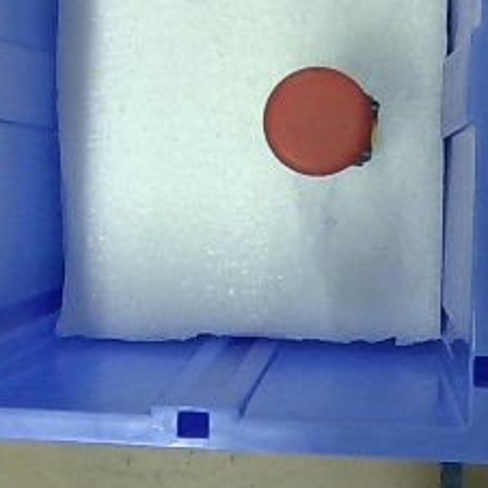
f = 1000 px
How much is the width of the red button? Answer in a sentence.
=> The real width of the red button is roughly 1.5 inches.
